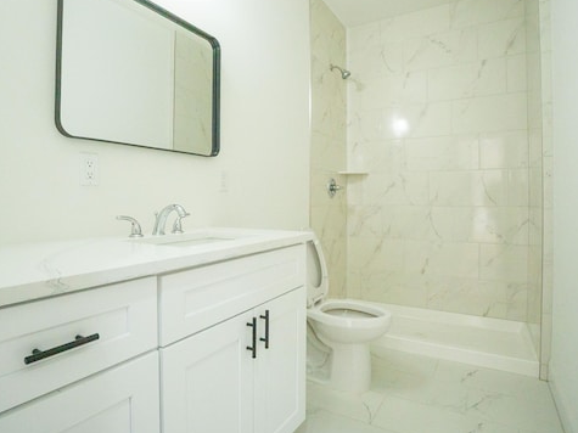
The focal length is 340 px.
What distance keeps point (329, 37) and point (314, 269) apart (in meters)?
1.84

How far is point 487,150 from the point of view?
8.59 feet

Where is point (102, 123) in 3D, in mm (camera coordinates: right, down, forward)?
(-637, -319, 1110)

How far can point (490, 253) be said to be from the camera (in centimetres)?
265

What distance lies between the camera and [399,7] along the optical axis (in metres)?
2.72

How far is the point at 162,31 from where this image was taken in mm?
1304

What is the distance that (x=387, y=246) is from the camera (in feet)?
9.66

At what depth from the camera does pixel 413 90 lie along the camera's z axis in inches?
111

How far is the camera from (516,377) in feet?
6.85

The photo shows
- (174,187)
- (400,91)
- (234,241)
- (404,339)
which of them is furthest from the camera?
(400,91)

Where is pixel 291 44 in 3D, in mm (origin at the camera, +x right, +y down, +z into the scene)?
(10, -1109, 2159)

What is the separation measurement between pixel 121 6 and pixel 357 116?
2.22 metres

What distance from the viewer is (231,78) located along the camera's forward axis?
1.68 metres

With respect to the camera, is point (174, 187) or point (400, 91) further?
point (400, 91)

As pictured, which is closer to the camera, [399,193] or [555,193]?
[555,193]

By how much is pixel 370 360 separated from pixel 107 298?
1814 millimetres

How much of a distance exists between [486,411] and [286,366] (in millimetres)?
1122

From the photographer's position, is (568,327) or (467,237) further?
(467,237)

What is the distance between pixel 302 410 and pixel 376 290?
5.67ft

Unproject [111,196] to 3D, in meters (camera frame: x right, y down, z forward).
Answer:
(-0.62, -0.07, 1.15)

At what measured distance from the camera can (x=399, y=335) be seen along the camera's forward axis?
250 cm

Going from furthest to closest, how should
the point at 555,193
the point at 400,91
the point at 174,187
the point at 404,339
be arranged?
the point at 400,91 > the point at 404,339 > the point at 555,193 > the point at 174,187

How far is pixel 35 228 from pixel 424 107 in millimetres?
2737
